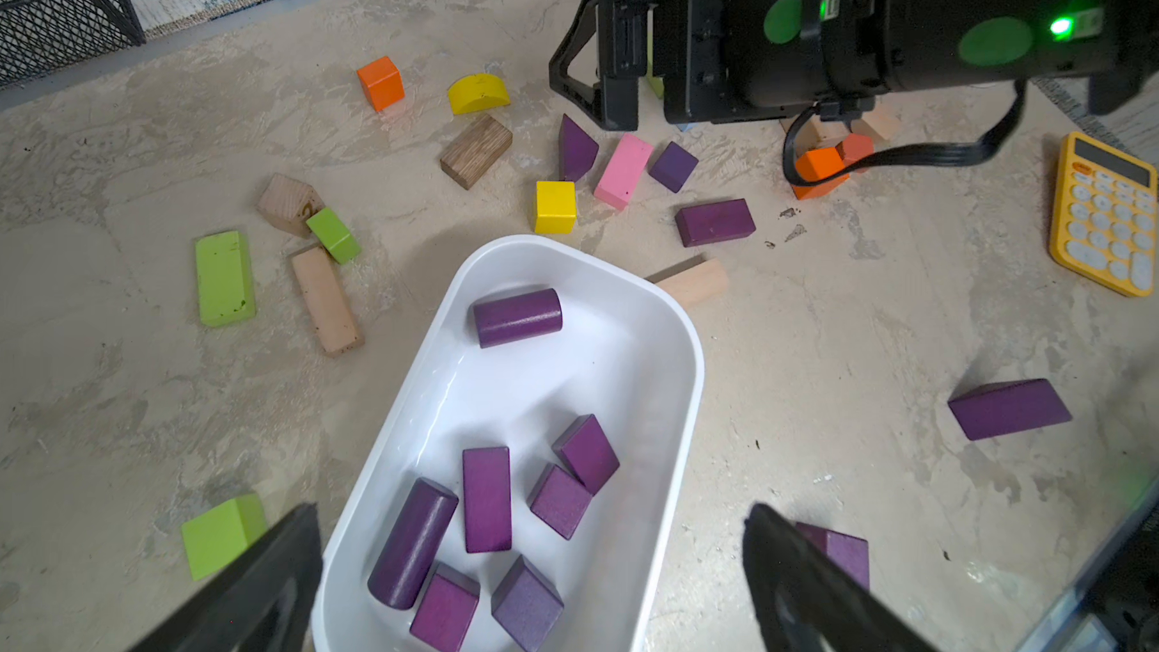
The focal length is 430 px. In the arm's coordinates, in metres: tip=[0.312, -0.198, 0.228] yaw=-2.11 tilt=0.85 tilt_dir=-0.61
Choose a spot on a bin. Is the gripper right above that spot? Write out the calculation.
Bin: pixel (525, 391)
Where the gripper would land: (510, 482)
Error right in the image ≈ 0.010 m
Error up in the image ≈ 0.054 m
Image right, in the arm's axes = (cos(yaw), sin(yaw)) = (cos(-2.11), sin(-2.11)) = (-0.513, -0.858)
Image up, in the arm's axes = (-sin(yaw), cos(yaw)) = (0.858, -0.513)
Move = error right × image right + error up × image up = 0.010 × (-0.513, -0.858) + 0.054 × (0.858, -0.513) = (0.041, -0.036) m
New position = tip + move = (0.312, -0.198) + (0.041, -0.036) = (0.353, -0.234) m
Distance to move = √(0.041² + (-0.036)²) = 0.055 m
Lined up (within 0.02 m)? 0.055 ≥ 0.02, so no
